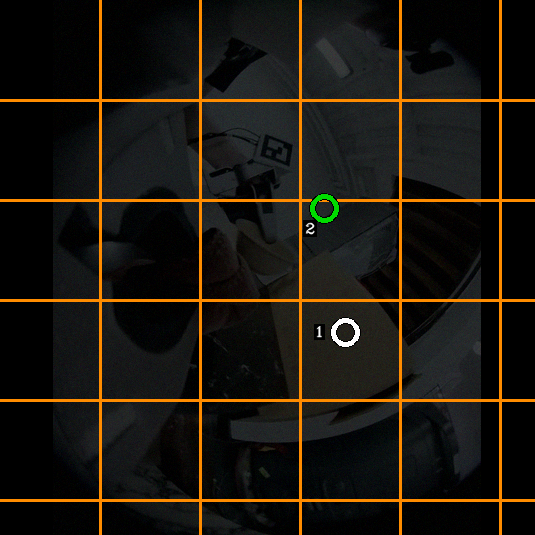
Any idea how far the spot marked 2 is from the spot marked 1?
I'd say 2.912 m.
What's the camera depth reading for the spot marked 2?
Depth: 2.545 m.
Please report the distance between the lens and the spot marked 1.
That's 0.306 m.
